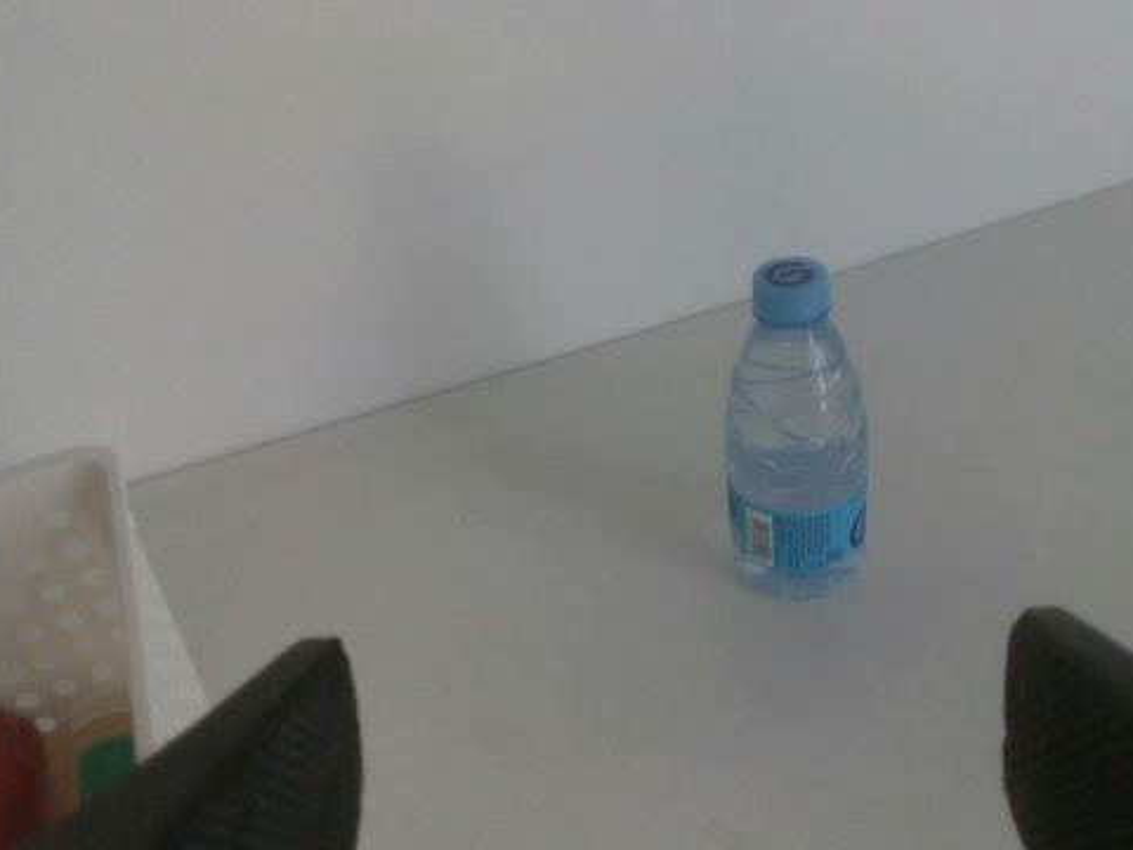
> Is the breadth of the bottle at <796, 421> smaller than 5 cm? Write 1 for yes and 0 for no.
0
